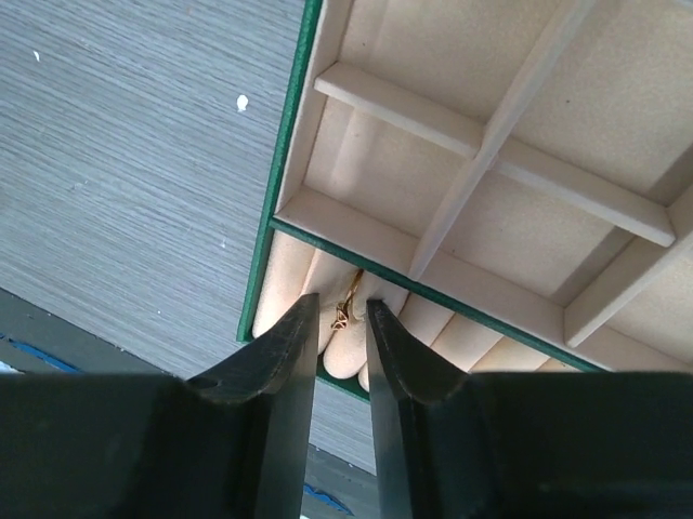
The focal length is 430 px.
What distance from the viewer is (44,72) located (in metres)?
0.151

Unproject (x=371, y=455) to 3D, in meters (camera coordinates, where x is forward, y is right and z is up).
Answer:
(0.241, 0.014, -0.113)

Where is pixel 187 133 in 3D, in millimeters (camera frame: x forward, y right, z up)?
(147, -56, 44)

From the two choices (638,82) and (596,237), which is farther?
(596,237)

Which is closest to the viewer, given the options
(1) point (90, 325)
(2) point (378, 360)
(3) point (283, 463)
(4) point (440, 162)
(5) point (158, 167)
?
(3) point (283, 463)

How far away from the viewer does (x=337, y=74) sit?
0.349ft

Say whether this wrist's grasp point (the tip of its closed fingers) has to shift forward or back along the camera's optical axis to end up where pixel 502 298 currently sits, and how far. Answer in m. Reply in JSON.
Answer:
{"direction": "back", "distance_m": 0.020}

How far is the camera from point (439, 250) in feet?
0.444

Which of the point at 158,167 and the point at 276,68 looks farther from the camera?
the point at 158,167

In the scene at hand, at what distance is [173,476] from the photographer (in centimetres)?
3.9

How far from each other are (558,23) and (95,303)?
25.0cm

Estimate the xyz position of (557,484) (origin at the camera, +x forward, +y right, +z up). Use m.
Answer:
(0.030, 0.015, -0.016)

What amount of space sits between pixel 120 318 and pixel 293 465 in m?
0.185

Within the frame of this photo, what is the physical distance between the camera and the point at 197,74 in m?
0.132

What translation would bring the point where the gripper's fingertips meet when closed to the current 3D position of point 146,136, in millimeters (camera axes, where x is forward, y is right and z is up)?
(4, -71, 63)

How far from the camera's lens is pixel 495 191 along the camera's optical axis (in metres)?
0.121

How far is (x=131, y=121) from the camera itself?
0.498ft

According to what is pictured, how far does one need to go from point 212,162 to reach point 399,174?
6.9 centimetres

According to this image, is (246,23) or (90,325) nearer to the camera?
(246,23)

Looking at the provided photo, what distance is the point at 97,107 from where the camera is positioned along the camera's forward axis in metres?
0.153

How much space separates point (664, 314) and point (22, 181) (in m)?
0.258

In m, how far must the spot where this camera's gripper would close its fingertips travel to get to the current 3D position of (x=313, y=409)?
0.105

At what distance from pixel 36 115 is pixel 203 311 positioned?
107 millimetres

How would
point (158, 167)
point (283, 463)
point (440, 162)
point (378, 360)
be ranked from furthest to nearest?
point (158, 167) → point (440, 162) → point (378, 360) → point (283, 463)

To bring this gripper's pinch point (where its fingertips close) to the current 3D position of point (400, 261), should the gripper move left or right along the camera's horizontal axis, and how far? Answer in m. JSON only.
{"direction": "right", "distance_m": 0.018}

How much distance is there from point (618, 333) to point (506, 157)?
72 millimetres

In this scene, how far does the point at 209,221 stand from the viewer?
0.555 feet
